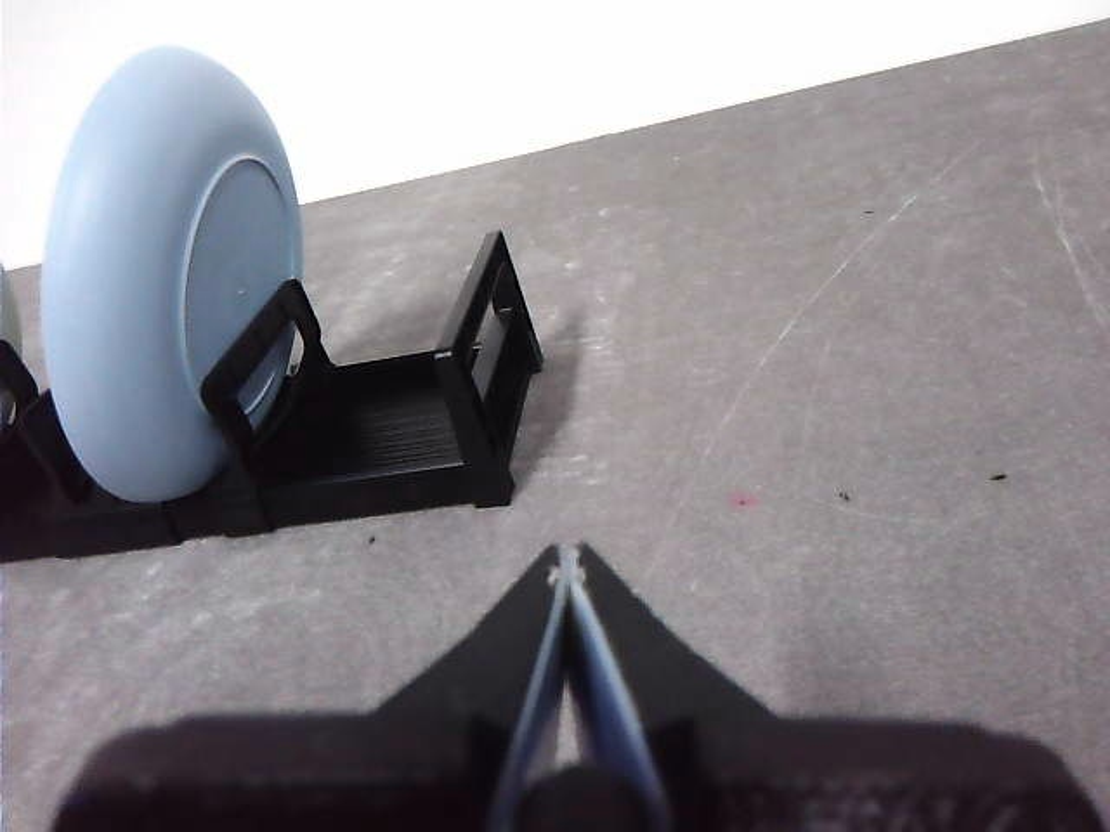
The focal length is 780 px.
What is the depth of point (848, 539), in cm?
27.5
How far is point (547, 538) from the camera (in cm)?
31.5
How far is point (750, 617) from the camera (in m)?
0.26
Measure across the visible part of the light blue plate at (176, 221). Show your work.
True span ≈ 17.1 cm
Opposite edges: (83, 463), (237, 81)
Span in the image = √((237 − 83)² + (463 − 81)²) = 412 px
